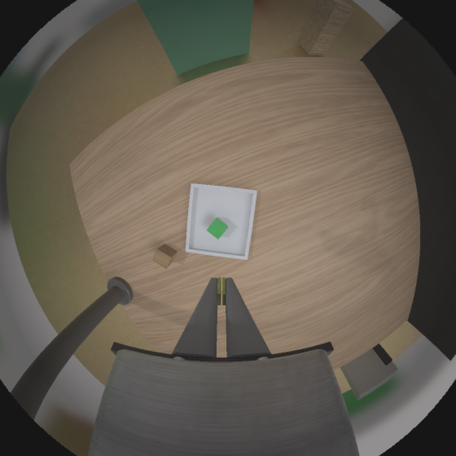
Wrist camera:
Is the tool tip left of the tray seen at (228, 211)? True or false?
true
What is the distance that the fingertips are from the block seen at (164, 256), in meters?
0.264 meters, roughly.
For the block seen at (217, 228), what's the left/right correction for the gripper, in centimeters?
Just about 1.1 centimeters to the left.
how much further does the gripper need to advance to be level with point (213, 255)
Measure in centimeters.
22.4 centimeters forward.
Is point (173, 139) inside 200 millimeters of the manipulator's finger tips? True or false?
false
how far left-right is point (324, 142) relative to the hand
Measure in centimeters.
Something like 24.5 centimeters to the right.
